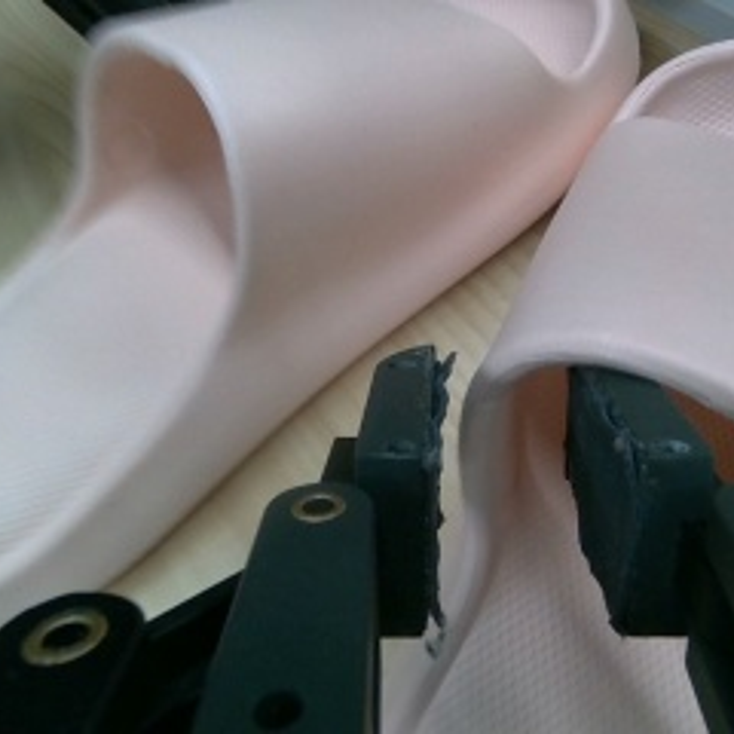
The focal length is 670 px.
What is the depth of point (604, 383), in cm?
8.7
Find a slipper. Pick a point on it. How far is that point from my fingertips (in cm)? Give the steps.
Where the fingertips would meet: pixel (503, 417), depth ~ 11.2 cm
Slipper: pixel (331, 142), depth ~ 14.2 cm
Forward = object depth - fingertip depth = 14.2 - 11.2 = 3.0 cm
Right of the fingertips ~ -3.4 cm
Down from the fingertips ~ -5.7 cm
Total distance = sqrt(forward**2 + right**2 + down**2) = sqrt(3.0**2 + (-3.4)**2 + (-5.7)**2) = 7.3 cm
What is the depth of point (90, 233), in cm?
19.8
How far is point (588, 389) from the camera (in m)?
0.088
